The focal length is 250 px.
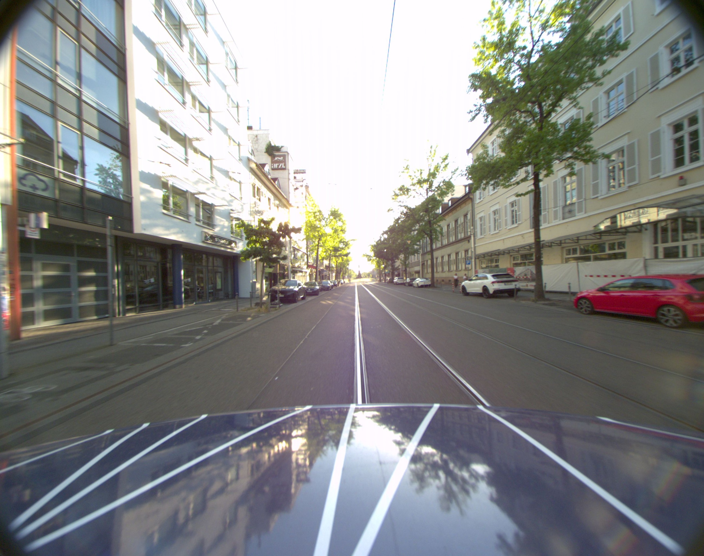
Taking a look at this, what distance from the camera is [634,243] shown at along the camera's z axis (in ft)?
40.6

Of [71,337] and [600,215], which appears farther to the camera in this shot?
[600,215]

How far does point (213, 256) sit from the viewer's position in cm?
1803

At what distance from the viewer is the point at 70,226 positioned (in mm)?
8288

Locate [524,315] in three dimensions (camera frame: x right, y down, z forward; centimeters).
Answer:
(681, 139, 985)

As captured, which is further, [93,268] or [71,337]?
[93,268]

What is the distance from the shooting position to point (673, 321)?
671cm

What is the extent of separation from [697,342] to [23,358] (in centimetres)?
1609

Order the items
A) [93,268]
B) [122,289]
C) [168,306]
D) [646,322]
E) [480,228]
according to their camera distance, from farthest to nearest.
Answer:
[480,228] > [168,306] > [122,289] > [93,268] > [646,322]

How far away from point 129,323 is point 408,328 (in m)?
11.0

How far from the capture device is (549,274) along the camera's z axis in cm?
1697

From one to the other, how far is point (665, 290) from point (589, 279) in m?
8.29

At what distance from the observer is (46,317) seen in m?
8.41

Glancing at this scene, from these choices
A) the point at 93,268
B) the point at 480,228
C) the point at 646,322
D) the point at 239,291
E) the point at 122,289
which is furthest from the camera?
the point at 480,228

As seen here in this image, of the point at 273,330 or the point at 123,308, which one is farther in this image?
the point at 123,308

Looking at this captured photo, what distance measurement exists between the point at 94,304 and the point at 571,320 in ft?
59.9

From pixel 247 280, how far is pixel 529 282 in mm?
22596

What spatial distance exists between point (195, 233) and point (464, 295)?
62.0 ft

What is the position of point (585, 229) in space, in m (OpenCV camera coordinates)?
(14.08, -3.12, 14.98)

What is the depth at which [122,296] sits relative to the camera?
10969mm

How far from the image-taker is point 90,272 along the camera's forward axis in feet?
32.3

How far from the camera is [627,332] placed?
22.8 feet

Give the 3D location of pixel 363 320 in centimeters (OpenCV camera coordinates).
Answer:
(40, 155, 965)
